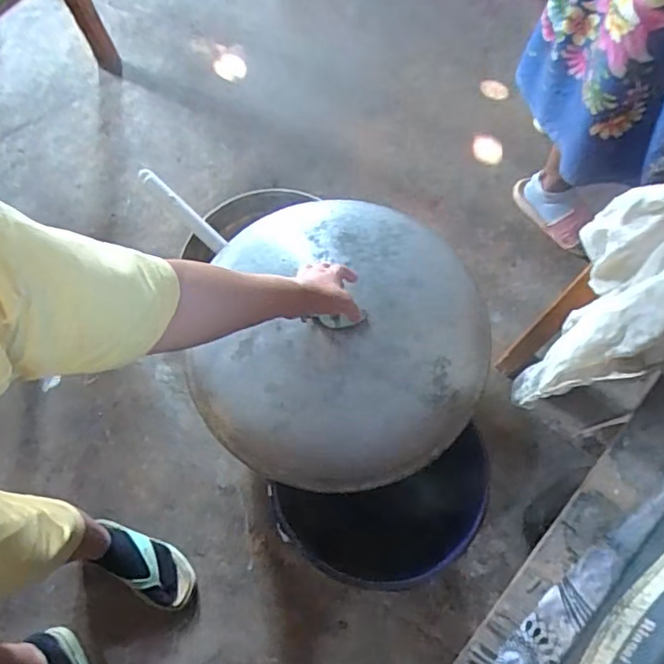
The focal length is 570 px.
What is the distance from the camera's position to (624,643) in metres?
0.58

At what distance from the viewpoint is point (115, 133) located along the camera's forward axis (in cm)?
144.4

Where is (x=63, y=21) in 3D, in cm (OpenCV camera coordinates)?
(-70.4, -81.3, 149.6)

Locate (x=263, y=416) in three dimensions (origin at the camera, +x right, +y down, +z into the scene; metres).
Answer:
(-0.093, 0.115, 0.779)

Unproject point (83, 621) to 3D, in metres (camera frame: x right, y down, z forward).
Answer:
(-0.475, 0.553, 1.090)

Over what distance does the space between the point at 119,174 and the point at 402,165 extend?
0.69 meters

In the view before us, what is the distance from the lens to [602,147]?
1002 mm

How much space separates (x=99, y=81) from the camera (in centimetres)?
146.9

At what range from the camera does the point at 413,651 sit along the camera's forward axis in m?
1.04

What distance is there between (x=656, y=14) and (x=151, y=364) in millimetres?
1067

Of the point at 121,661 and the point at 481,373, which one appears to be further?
the point at 121,661

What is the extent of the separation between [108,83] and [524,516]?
4.692 ft

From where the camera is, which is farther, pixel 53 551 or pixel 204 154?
pixel 204 154

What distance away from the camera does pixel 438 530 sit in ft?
2.50

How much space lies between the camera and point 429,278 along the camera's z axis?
0.84m

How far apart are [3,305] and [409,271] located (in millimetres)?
619

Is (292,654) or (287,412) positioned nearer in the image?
(287,412)

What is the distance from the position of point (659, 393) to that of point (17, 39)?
1676mm

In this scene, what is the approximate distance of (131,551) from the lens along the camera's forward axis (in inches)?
41.90

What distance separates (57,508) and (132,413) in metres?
0.39

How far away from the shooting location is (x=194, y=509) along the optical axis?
113.0 centimetres

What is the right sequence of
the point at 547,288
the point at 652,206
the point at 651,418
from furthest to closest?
the point at 547,288 → the point at 651,418 → the point at 652,206

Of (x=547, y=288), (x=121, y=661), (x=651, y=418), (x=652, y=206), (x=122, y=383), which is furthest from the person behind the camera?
(x=547, y=288)
